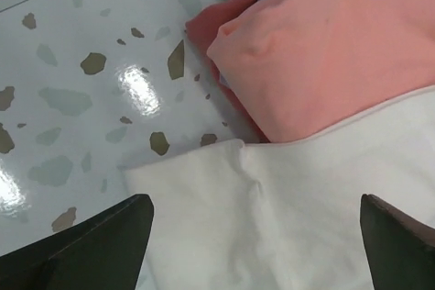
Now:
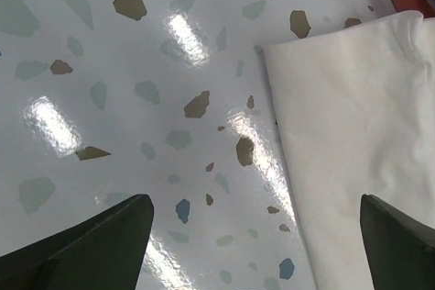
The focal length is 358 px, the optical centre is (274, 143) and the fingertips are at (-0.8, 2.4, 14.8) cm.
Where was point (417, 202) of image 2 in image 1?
out of view
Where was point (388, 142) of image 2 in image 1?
[238, 242]
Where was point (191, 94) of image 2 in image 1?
[58, 211]
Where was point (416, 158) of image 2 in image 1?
[258, 255]
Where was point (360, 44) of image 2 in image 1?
[207, 162]
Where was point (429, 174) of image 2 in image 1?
[273, 269]
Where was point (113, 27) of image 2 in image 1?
out of view
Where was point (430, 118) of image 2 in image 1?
[267, 223]
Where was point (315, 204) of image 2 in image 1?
out of view
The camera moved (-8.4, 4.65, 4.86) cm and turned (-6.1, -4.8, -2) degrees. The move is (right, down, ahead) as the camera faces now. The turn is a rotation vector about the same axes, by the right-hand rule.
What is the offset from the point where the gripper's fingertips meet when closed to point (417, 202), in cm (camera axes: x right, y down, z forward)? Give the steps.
In image 1: out of view, so can't triangulate
Estimated depth ≈ 25.5 cm
Right of the camera = (x - centre x) * depth / focal length = (417 - 274) * 25.5 / 358 = 10.2 cm
Down from the camera = (y - centre y) * depth / focal length = (202 - 143) * 25.5 / 358 = 4.2 cm
From the fingertips = (right, down, depth) - fingertips = (10.2, 4.2, 25.5) - (-0.8, 2.4, 14.8) = (11.0, 1.8, 10.7) cm
Is that point where the fingertips would close? no
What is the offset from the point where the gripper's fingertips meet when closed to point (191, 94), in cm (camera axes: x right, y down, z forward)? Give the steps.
In image 1: (58, 211)
Lens distortion: small
Corrected for the turn = (58, 211) rotated by (6.1, 4.8, 2) degrees = (98, 163)
Shift in x = 98 - 191 = -93 px
Pixels from centre = 98 - 274 = -176 px
Depth = (focal length * move right - pixels from centre * move ahead) / shift = (358 * (-8.4) - (-176) * 4.86) / (-93) = (-3007.2 - (-855.36)) / (-93) = -2151.84 / (-93) = 23.1 cm
Right of the camera = (x - centre x) * depth / focal length = (191 - 274) * 23.1 / 358 = -5.4 cm
Down from the camera = (y - centre y) * depth / focal length = (94 - 143) * 23.1 / 358 = -3.2 cm
From the fingertips = (right, down, depth) - fingertips = (-5.4, -3.2, 23.1) - (-0.8, 2.4, 14.8) = (-4.6, -5.6, 8.3) cm
Is that point where the fingertips would close? no
